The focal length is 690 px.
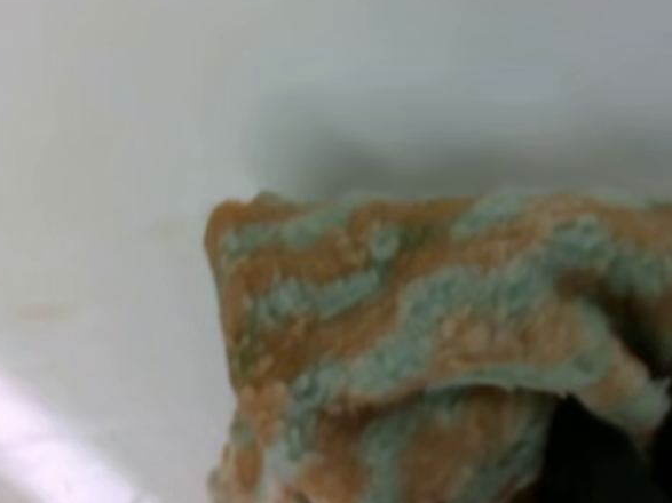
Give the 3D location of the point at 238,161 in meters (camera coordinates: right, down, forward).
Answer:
(-0.020, -0.018, 0.143)

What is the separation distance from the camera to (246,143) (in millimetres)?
142

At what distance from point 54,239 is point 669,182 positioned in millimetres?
127

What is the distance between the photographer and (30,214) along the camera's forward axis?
15.4 centimetres

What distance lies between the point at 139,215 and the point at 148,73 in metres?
0.030

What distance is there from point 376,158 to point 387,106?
0.010m

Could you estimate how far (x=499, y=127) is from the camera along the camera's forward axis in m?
0.134

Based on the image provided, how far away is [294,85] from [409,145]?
0.084 feet

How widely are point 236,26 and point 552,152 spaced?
0.066 meters

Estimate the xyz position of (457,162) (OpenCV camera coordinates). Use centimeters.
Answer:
(2.4, -1.7, 13.7)

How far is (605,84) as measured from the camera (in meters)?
0.131

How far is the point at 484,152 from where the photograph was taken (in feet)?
0.446

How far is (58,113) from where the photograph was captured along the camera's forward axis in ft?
0.484

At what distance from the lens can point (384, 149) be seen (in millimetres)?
138

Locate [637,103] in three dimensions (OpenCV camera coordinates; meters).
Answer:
(0.055, -0.027, 0.131)

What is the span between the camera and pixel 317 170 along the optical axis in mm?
141

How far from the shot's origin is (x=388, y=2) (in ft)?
0.435

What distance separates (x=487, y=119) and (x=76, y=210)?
0.089 m
